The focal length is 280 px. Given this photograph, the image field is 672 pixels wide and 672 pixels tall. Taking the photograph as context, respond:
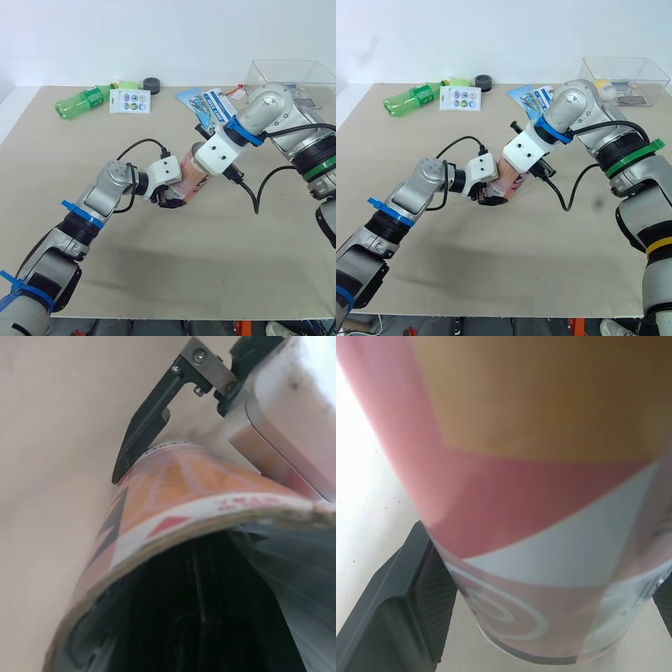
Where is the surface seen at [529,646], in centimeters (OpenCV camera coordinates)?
(0.6, 3.6, 6.8)

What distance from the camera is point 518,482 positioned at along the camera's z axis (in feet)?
0.148

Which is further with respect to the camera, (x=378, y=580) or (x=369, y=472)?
(x=369, y=472)

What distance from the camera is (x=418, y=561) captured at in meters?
0.063

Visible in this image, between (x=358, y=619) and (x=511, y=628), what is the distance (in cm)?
3.3

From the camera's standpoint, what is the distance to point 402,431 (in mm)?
49

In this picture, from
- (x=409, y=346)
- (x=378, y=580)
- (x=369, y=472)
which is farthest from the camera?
(x=369, y=472)

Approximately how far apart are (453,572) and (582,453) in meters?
0.041

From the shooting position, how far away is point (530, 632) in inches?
2.49

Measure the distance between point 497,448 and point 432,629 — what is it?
0.047 m

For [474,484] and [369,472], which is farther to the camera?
[369,472]

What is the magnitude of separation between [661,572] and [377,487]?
5.27 inches

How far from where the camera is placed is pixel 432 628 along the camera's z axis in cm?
6.5

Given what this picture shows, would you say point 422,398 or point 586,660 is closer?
point 422,398

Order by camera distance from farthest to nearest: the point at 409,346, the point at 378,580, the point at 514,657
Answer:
the point at 514,657 → the point at 378,580 → the point at 409,346

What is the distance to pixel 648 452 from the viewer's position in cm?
4.0

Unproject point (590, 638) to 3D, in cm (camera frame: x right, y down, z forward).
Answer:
(2.1, 3.3, 6.5)

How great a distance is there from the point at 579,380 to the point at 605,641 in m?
0.066

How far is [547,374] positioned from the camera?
0.034 meters

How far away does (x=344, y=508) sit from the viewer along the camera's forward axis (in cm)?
14.1

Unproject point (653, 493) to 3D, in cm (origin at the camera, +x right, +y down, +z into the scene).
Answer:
(2.6, -0.2, 4.5)

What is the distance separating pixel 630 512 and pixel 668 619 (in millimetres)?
41

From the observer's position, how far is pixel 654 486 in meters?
0.044
